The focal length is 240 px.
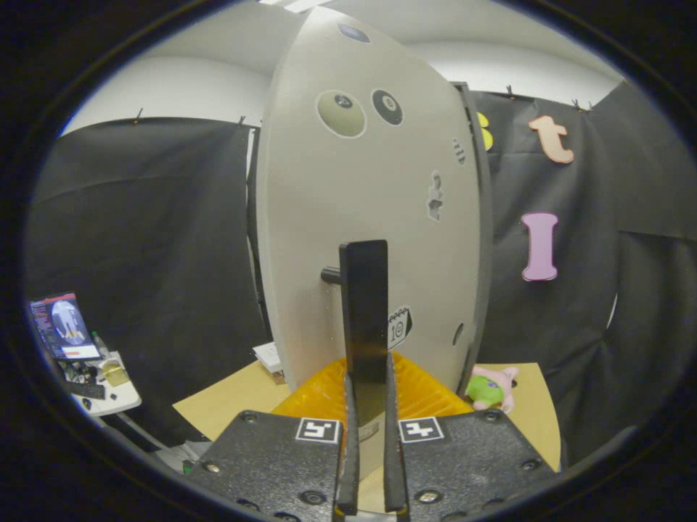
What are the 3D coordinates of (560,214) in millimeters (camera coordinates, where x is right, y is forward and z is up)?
(843, 656, 233)

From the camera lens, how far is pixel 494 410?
5.9cm

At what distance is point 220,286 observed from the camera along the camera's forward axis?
1076 mm

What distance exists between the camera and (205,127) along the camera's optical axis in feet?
2.972

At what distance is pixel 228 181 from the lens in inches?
42.46

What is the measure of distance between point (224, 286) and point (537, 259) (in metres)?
1.437

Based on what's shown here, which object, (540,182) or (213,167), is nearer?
(540,182)

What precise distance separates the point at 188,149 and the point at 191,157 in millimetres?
59

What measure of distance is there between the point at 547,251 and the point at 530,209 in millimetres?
210

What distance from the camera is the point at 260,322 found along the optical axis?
1265mm

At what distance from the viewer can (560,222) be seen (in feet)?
2.167

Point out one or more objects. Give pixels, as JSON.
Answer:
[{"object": "cabinet door", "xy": [367, 217]}, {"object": "upright dark handle", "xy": [363, 312]}, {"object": "plush toy", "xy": [491, 388]}, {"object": "tabletop", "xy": [229, 405]}]

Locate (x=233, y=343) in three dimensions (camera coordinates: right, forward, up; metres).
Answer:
(-0.632, 1.111, -0.499)

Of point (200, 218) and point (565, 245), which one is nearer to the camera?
point (565, 245)

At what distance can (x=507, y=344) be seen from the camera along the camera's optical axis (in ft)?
2.661

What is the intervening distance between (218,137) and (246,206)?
50.6 cm

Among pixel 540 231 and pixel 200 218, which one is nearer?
pixel 540 231

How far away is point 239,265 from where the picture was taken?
1170 mm
